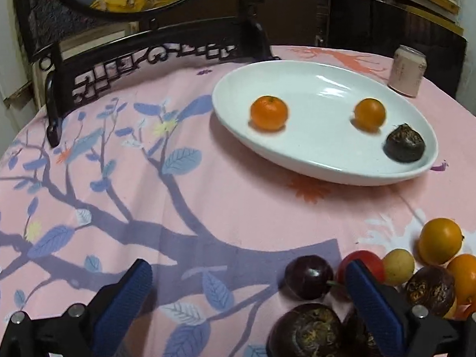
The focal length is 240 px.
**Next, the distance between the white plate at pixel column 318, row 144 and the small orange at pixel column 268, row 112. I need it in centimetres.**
5.8 centimetres

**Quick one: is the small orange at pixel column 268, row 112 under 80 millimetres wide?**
Yes

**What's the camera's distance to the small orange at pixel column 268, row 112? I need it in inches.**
8.6 inches

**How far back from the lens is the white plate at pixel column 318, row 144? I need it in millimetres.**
227 millimetres

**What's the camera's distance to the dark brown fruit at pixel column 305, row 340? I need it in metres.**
0.098 metres

